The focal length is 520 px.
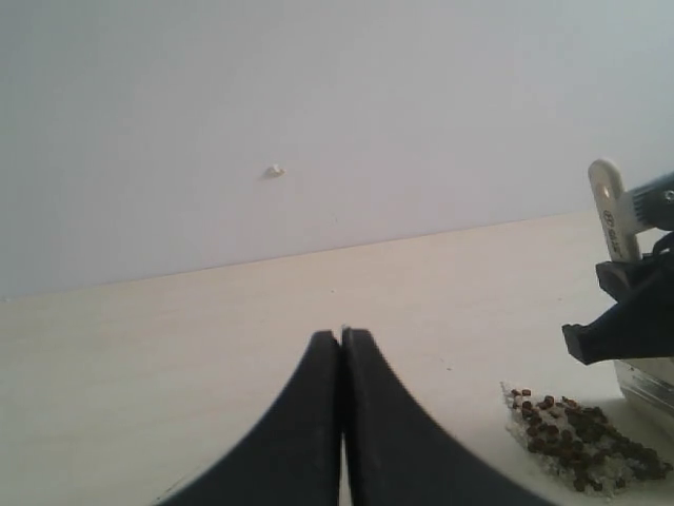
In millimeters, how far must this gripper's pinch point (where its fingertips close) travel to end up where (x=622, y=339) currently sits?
227

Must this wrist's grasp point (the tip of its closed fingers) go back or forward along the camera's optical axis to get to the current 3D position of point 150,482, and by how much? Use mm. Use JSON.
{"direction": "forward", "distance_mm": 258}

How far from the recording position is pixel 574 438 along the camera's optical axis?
39.9 cm

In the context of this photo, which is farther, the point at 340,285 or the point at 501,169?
the point at 501,169

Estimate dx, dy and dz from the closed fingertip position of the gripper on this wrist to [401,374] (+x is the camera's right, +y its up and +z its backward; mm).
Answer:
(60, -102, -359)

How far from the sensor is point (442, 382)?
0.47 meters

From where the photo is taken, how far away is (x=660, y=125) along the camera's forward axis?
0.85 m

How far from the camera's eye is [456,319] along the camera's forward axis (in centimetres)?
56.4

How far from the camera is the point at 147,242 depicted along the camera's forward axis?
672mm

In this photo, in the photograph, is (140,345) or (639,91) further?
(639,91)

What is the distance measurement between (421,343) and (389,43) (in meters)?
0.38

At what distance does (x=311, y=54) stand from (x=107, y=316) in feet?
1.29

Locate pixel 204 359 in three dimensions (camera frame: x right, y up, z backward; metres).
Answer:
(-0.128, -0.128, -0.512)

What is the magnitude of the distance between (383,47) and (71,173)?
1.343 feet

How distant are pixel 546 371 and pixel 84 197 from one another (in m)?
0.54

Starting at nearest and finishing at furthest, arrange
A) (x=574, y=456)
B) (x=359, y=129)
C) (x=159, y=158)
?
(x=574, y=456) → (x=159, y=158) → (x=359, y=129)

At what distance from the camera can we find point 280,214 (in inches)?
28.02

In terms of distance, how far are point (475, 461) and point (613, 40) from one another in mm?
844

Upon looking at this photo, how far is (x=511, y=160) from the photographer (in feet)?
2.58

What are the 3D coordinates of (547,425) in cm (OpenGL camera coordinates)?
(16.7, -15.4, -41.1)

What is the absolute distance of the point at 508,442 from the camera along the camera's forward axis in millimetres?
399

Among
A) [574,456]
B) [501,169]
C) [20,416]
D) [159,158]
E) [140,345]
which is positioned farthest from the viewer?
[501,169]

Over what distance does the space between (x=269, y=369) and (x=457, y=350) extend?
18.5 cm

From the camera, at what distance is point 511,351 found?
1.665 feet

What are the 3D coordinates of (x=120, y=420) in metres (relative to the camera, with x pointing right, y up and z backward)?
(-0.180, -0.159, -0.438)

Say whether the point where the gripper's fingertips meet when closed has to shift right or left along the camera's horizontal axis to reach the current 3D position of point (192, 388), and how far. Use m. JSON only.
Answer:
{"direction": "left", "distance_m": 0.131}

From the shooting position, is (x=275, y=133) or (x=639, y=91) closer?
(x=275, y=133)
